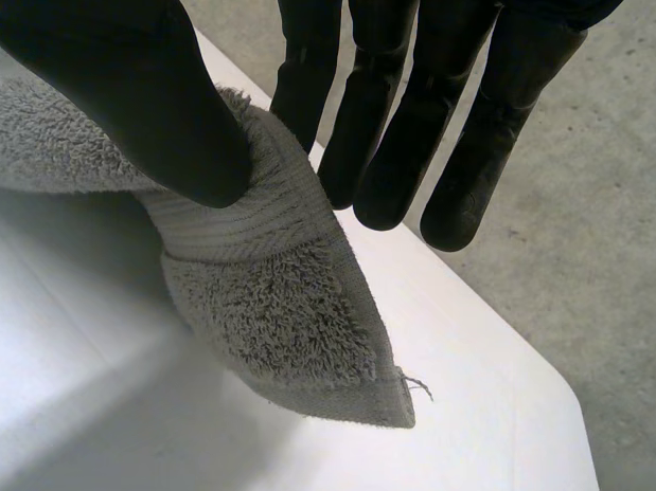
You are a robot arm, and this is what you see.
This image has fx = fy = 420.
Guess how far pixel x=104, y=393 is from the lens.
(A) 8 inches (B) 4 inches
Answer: (A)
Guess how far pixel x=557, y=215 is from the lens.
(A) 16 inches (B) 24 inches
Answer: (B)
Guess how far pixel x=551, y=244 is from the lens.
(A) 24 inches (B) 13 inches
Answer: (A)
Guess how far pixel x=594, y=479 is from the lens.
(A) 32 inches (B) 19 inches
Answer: (B)
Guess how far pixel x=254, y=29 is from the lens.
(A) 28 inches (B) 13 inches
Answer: (A)
